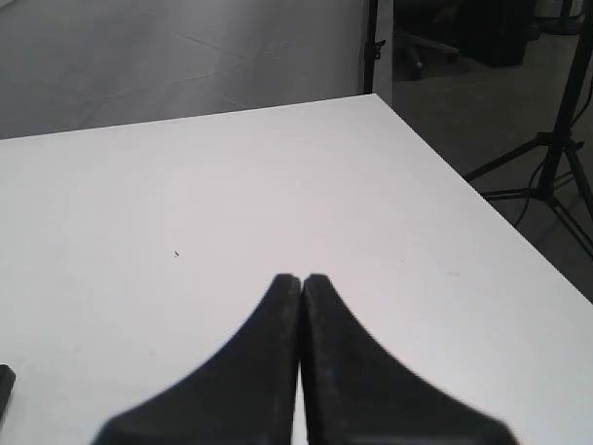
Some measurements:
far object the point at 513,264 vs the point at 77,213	the point at 77,213
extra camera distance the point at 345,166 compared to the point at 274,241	10.8 cm
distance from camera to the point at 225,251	43.3 cm
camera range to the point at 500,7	324.0 cm
